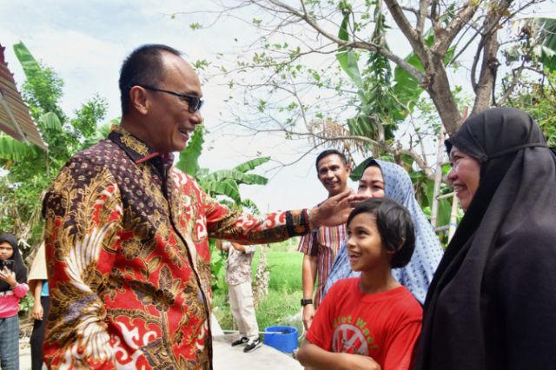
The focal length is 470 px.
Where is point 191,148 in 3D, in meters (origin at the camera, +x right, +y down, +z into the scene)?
(-1.84, -0.77, 10.09)

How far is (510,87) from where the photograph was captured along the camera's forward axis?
7.02 m

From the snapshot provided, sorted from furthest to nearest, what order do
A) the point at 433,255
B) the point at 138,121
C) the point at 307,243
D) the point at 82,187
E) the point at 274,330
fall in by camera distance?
the point at 274,330 > the point at 307,243 > the point at 433,255 > the point at 138,121 > the point at 82,187

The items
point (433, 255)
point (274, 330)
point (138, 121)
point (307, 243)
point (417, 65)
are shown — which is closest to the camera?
point (138, 121)

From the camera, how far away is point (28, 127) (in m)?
3.14

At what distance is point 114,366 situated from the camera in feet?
4.46

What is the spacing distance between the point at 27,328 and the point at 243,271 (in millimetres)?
5131

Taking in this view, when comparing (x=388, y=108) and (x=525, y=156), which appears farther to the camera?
(x=388, y=108)

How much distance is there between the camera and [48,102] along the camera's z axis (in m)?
12.3

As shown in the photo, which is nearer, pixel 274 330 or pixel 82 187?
pixel 82 187

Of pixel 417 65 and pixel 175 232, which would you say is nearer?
pixel 175 232

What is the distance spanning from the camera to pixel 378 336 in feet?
5.74

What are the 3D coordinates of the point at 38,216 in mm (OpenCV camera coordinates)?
(-5426, 719, 10750)

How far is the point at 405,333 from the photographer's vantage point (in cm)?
170

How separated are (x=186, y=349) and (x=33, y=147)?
10.4 metres

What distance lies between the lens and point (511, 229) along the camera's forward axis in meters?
1.34

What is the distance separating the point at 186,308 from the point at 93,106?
12.2 metres

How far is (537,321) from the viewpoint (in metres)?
1.22

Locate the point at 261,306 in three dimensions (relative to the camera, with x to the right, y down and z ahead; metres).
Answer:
(-0.40, 2.88, 11.28)

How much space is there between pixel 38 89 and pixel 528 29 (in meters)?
11.0

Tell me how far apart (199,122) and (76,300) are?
79cm

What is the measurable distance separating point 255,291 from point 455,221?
777 centimetres

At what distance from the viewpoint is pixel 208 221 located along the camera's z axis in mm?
2137
